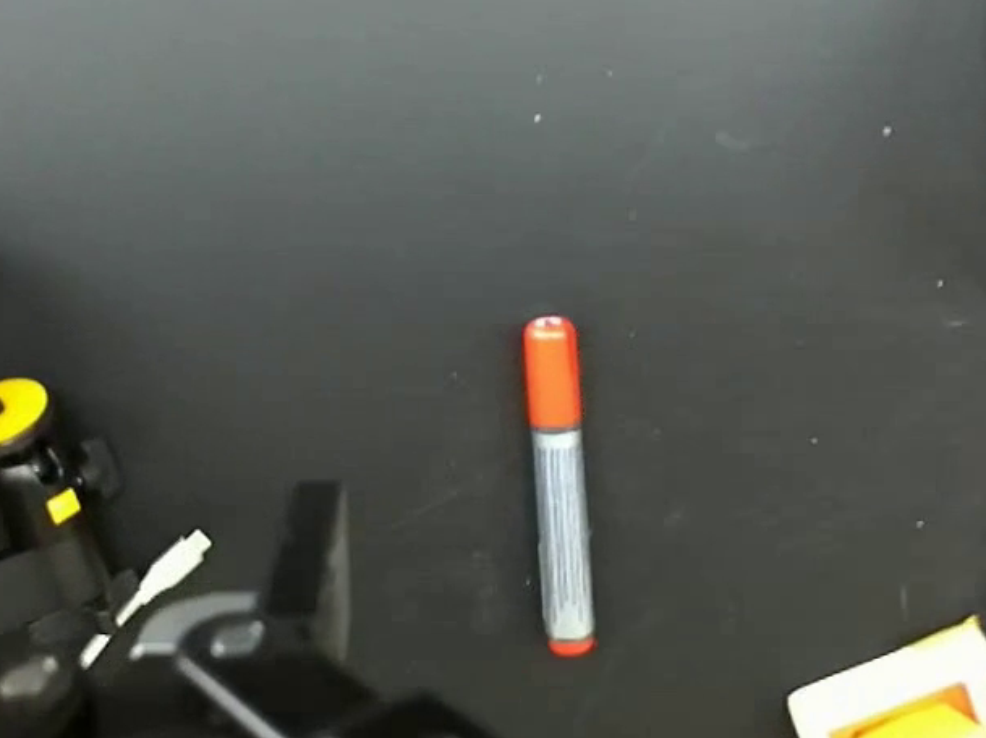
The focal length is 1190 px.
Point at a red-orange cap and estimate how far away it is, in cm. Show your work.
Position in the image: (548, 334)
Edges: (548, 316), (555, 429)
Size in pixels = √((555 - 548)² + (429 - 316)²) = 113 px
Physical size ≈ 4.0 cm
Distance = focal length · physical size / size in pixels = 1190 · 4.0 / 113 = 42.1 cm
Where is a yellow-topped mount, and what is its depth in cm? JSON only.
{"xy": [0, 410], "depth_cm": 38.9}
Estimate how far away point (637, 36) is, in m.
0.395
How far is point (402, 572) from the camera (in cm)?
45.2
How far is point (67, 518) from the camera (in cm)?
40.4
